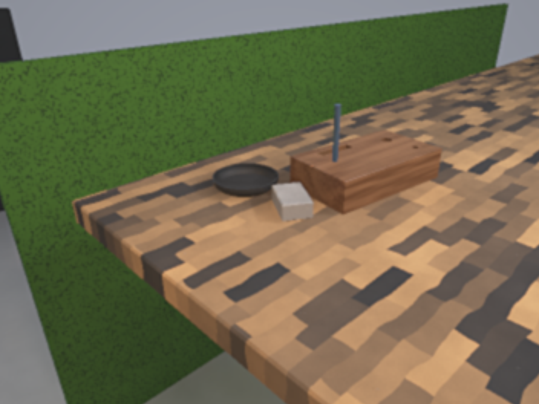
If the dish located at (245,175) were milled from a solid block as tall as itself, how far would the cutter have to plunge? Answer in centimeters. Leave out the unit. 1
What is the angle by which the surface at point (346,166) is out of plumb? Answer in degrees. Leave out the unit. 89
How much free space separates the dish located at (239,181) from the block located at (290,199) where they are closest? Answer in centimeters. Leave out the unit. 1
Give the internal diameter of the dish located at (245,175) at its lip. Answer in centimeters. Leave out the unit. 7
